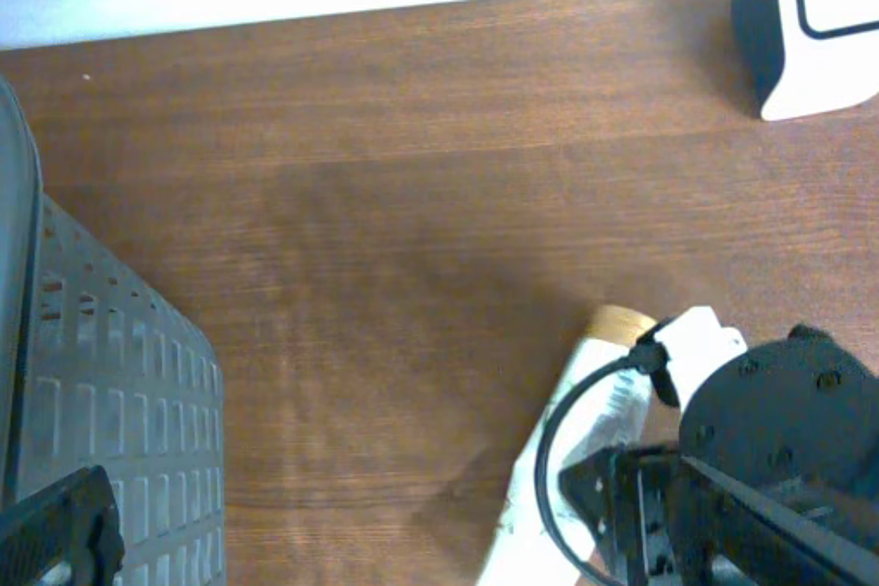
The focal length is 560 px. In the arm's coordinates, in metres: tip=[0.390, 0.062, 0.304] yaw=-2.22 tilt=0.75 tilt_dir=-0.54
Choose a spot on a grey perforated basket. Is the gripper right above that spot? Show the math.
Grey perforated basket: pixel (31, 371)
Going straight down, the gripper lands at: (438, 468)
Offset right in the picture ≈ -0.102 m
Offset up in the picture ≈ 0.027 m
Picture right, in the arm's axes = (cos(yaw), sin(yaw)) = (cos(-2.22), sin(-2.22)) = (-0.605, -0.797)
Picture up, in the arm's axes = (-sin(yaw), cos(yaw)) = (0.797, -0.605)
Move = offset right * picture right + offset up * picture up = -0.102 * (-0.605, -0.797) + 0.027 * (0.797, -0.605) = (0.083, 0.065) m
New position = tip + move = (0.390, 0.062) + (0.083, 0.065) = (0.473, 0.127) m
Distance to move = sqrt(0.083^2 + 0.065^2) = 0.105 m
Lined up (within 0.02 m)? 0.105 >= 0.02, so no
